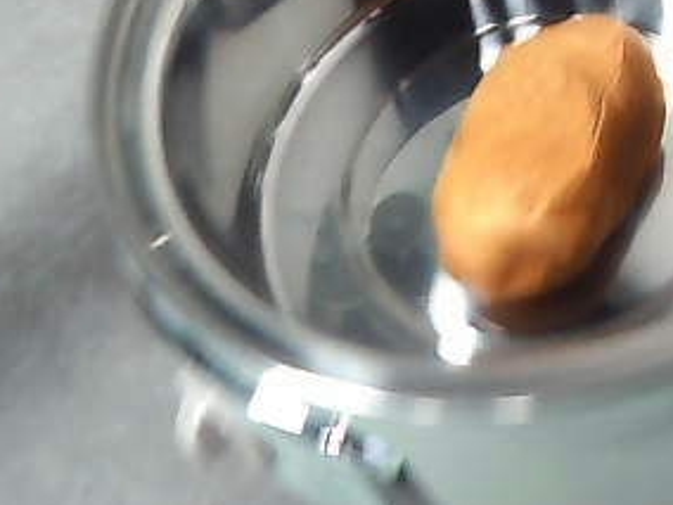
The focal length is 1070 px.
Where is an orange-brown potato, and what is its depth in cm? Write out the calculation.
Location: (555, 148)
Endpoints: (457, 278), (639, 35)
Apparent span = sqrt((639 - 457)^2 + (278 - 35)^2) = 304 px
Physical span ≈ 8.7 cm
Distance = focal length * physical span / apparent span = 1070 * 8.7 / 304 = 30.6 cm
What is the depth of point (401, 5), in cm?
39.5
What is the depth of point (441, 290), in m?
0.366
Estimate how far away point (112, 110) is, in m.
0.322
